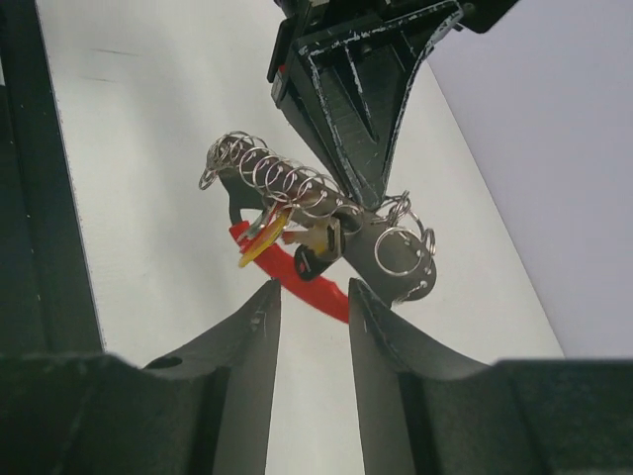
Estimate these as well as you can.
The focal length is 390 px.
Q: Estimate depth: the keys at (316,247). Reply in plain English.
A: That's 19.9 cm.
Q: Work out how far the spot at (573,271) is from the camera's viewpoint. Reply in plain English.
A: Around 66.0 cm.
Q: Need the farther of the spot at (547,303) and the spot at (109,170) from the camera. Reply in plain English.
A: I'd go with the spot at (547,303).
